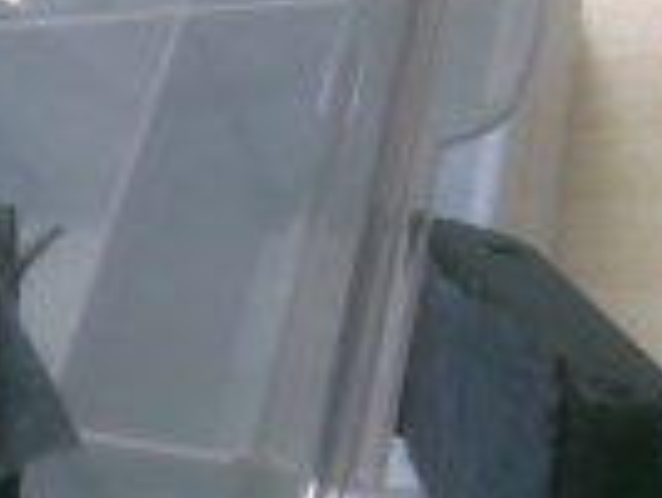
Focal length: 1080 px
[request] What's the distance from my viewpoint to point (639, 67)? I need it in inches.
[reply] 9.5 inches
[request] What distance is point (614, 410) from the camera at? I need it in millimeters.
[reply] 76 millimeters
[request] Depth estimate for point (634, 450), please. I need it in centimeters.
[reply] 7.7 centimeters
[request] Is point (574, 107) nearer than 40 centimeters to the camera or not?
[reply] Yes
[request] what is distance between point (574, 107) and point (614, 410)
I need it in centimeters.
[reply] 17.2 centimeters
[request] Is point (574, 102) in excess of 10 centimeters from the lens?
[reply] Yes
